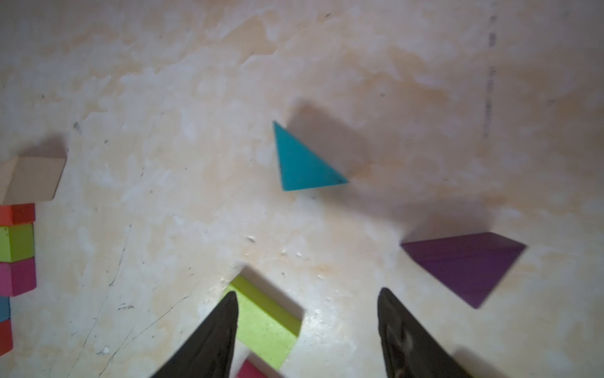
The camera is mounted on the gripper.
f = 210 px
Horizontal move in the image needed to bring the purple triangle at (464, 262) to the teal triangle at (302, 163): left.
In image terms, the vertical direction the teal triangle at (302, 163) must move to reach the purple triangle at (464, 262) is down.
